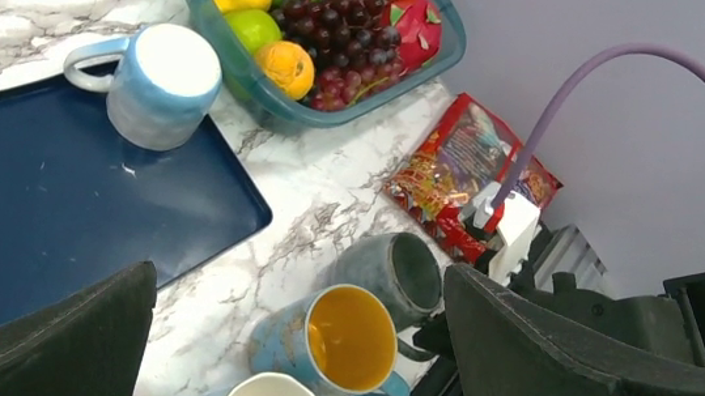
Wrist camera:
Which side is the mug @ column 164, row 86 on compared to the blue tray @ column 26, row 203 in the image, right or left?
right
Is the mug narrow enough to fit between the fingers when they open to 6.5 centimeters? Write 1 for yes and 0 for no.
0
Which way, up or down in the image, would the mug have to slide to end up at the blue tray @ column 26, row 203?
down
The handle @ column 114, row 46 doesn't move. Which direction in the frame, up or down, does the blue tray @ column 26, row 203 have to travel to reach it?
up
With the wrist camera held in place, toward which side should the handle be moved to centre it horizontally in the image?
right
